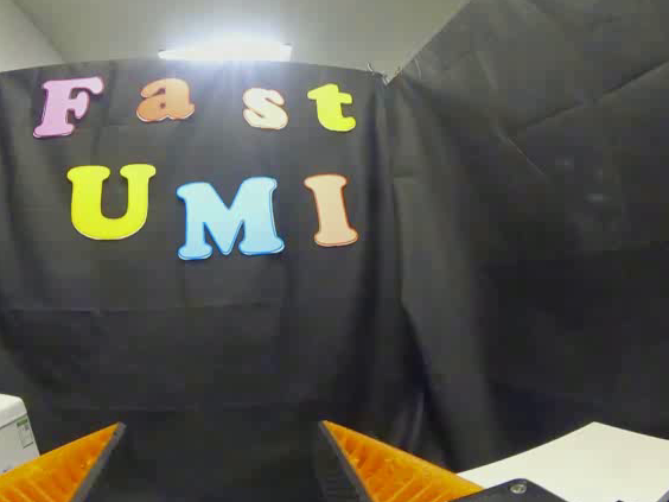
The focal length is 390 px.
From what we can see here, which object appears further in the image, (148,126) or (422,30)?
(422,30)

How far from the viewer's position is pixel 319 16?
2.80m

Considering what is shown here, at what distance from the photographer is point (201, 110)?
1.41 metres

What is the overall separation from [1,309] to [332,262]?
3.759ft

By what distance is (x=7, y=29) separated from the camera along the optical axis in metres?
1.65

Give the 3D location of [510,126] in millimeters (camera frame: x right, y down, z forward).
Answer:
(559, -424, 1046)

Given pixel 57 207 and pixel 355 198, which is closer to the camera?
pixel 57 207

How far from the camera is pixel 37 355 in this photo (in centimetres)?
91.5

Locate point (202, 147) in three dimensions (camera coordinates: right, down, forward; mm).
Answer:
(-476, -452, 1350)

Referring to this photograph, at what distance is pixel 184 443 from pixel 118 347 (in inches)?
16.16

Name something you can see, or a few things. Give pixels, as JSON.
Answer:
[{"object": "white flat panel", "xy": [591, 469]}]

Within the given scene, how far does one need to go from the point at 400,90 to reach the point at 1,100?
1.75m

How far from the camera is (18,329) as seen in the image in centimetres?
91.1

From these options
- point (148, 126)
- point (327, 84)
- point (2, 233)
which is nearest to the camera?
point (2, 233)

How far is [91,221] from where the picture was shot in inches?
44.53

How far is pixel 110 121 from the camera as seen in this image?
128.9 centimetres

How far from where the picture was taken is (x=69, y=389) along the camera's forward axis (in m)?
0.93

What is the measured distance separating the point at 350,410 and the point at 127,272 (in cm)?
90.7
